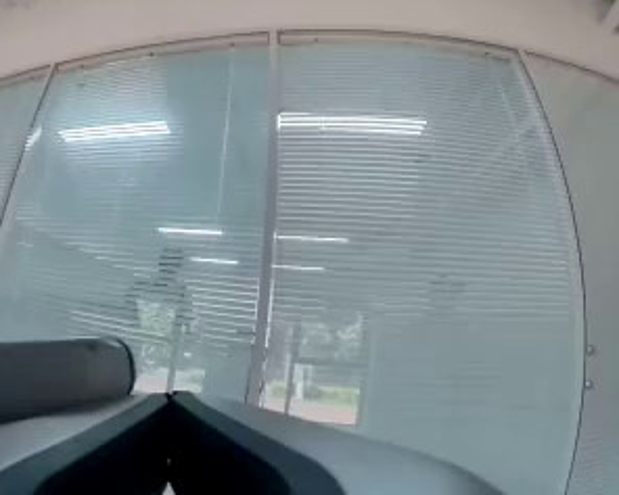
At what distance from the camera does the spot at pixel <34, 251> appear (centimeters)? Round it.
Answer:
96 cm.
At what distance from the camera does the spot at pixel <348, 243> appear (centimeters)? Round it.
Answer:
112 cm.
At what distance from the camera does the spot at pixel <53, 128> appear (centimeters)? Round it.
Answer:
111 cm.
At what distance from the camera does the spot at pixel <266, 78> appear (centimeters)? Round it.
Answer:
126 cm.
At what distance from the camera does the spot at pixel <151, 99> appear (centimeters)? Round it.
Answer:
119 cm.
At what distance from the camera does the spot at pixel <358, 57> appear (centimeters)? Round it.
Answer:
133 cm.
